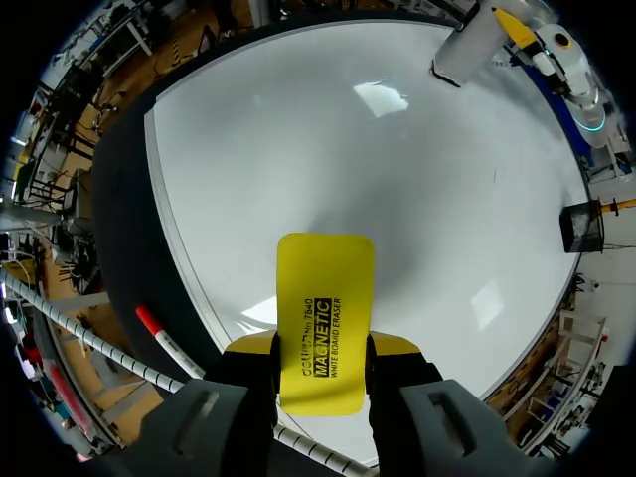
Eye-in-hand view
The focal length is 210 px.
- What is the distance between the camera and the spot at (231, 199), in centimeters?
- It's roughly 16.5 centimeters from the lens.
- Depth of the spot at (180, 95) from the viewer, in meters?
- It's about 0.168 meters away.
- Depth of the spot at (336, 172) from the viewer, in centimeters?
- About 16.9 centimeters.
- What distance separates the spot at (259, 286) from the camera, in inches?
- Somewhere near 6.4 inches.
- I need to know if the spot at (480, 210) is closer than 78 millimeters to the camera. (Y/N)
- N
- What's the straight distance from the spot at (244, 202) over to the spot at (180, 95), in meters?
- My estimate is 0.191 meters.
